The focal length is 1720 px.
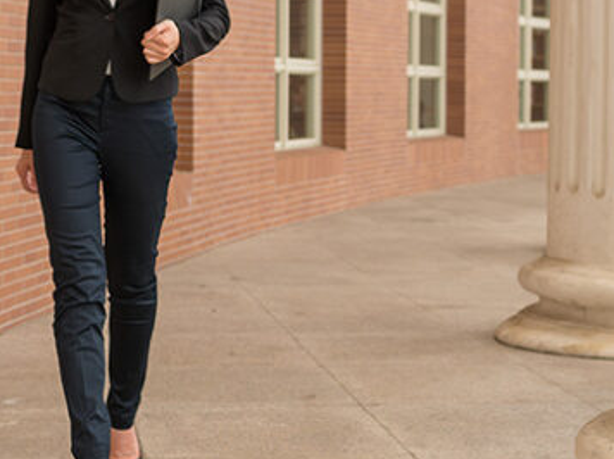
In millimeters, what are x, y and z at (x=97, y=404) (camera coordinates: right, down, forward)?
(-524, 437, 4341)

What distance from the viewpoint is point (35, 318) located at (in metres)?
8.14

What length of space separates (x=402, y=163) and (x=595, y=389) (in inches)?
428

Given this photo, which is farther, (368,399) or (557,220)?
(557,220)

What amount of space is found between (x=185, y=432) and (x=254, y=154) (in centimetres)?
729

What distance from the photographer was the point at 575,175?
740 cm

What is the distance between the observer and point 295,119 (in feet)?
48.4

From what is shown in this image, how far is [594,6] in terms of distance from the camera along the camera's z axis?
727cm

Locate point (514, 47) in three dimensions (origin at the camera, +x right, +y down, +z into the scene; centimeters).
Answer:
(253, -222, 2092)

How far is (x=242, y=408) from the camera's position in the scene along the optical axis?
592cm

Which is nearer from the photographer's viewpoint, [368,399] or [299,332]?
[368,399]

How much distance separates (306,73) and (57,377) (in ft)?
28.3

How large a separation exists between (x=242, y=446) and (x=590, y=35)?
2862 millimetres

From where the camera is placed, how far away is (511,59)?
68.2ft

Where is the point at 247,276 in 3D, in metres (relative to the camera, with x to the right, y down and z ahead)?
(-0.35, 0.28, 10.07)

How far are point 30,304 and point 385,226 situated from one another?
235 inches

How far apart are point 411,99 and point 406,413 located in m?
12.3

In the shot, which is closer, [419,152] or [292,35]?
[292,35]

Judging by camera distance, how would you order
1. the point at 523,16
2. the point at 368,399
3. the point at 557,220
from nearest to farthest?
1. the point at 368,399
2. the point at 557,220
3. the point at 523,16

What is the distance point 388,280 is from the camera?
10.0 meters

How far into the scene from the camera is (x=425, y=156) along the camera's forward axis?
59.0 ft

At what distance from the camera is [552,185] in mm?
7710

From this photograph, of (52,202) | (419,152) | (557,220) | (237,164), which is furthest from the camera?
(419,152)
